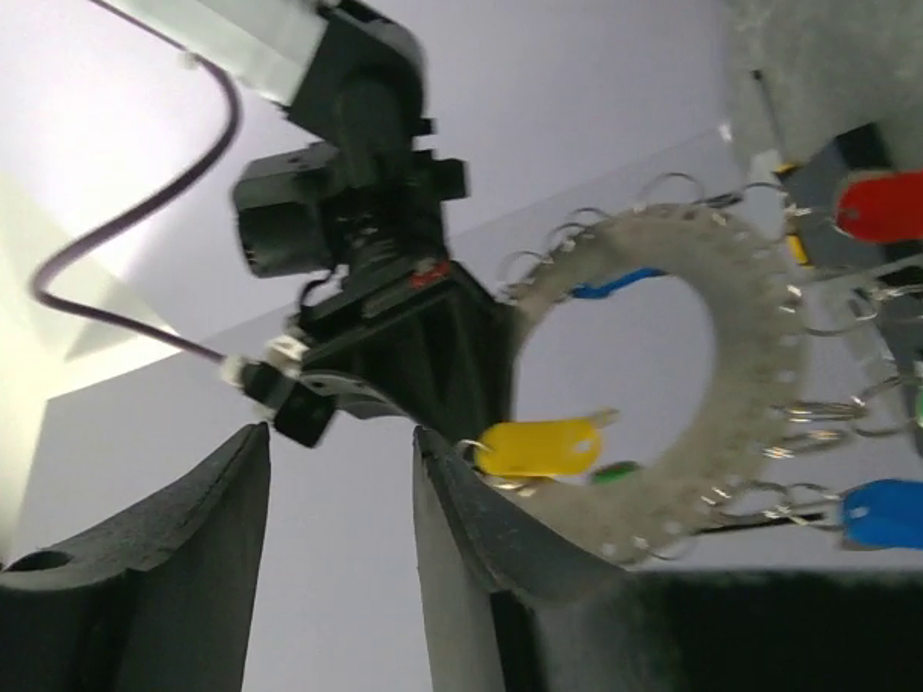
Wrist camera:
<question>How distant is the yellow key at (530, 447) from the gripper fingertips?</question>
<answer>13.2 cm.</answer>
